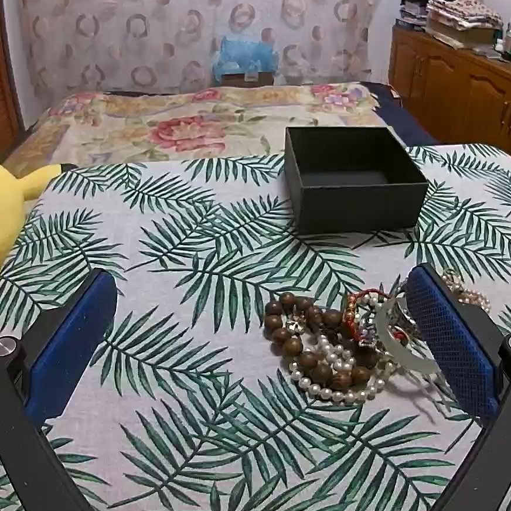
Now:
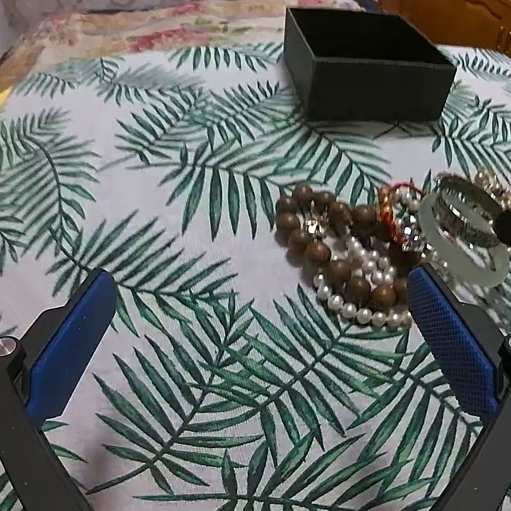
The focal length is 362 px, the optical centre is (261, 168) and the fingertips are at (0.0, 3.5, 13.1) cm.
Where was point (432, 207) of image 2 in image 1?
[387, 312]
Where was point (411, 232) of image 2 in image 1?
[368, 332]
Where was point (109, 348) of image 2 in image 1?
[133, 407]
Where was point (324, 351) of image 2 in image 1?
[293, 417]
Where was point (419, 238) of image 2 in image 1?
[374, 336]
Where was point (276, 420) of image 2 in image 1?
[253, 464]
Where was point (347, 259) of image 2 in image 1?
[316, 351]
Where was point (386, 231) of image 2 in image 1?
[348, 331]
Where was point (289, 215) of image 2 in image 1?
[274, 317]
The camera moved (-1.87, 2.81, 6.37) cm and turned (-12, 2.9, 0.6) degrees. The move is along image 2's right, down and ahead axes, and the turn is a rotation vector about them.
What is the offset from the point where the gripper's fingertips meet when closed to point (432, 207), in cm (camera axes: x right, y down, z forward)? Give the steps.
Match in image 1: (387, 312)
Lens distortion: significant, but it mostly cancels in the depth
With the camera's turn undone = (387, 312) rotated by (12, -2.9, -0.6) degrees = (361, 227)
Shift in x = 361 − 432 = -71 px
Pixels from centre = 361 − 261 = 100 px
Depth = (focal length × move right − pixels from centre × move ahead) ÷ shift = (362 × (-1.87) − 100 × 6.37) ÷ (-71) = (-676.94 − 637) ÷ (-71) = -1313.94 ÷ (-71) = 18.5 cm
Right of the camera ≈ 9.5 cm
Down from the camera ≈ 2.2 cm
From the fingertips = (right, down, depth) − fingertips = (9.5, 2.2, 18.5) − (0.0, 3.5, 13.1) = (9.5, -1.3, 5.4) cm
Between the fingers? no
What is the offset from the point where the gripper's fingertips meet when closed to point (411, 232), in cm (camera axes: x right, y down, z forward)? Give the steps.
Match in image 1: (368, 332)
Lens distortion: significant, but it mostly cancels in the depth
With the camera's turn undone = (368, 332) rotated by (12, -2.9, -0.6) degrees = (343, 245)
Shift in x = 343 − 411 = -68 px
Pixels from centre = 343 − 261 = 82 px
Depth = (focal length × move right − pixels from centre × move ahead) ÷ shift = (362 × (-1.87) − 82 × 6.37) ÷ (-68) = (-676.94 − 522.34) ÷ (-68) = -1199.28 ÷ (-68) = 17.6 cm
Right of the camera ≈ 7.9 cm
Down from the camera ≈ 3.4 cm
From the fingertips = (right, down, depth) − fingertips = (7.9, 3.4, 17.6) − (0.0, 3.5, 13.1) = (7.9, -0.1, 4.5) cm
Between the fingers? no
